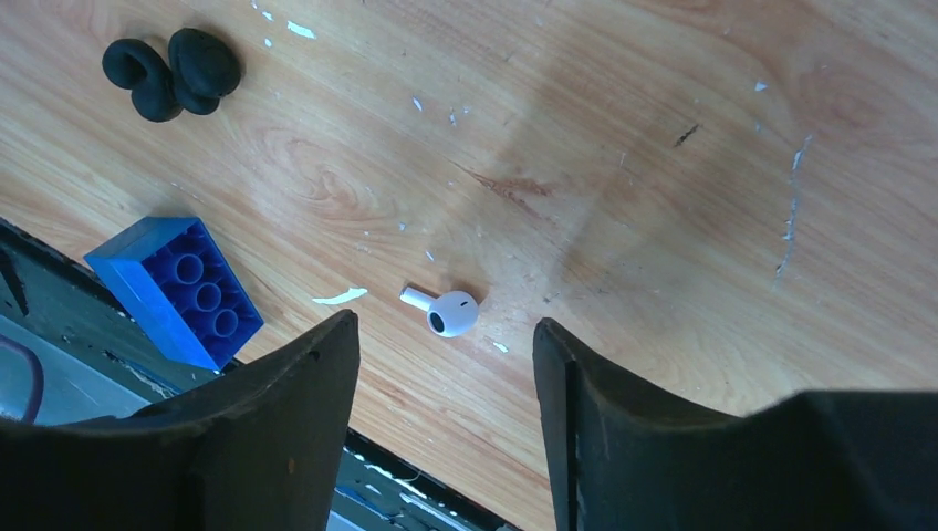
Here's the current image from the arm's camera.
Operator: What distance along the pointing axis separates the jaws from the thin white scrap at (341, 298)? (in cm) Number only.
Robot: 3.6
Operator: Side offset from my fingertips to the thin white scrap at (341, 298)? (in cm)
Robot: left: 4.6
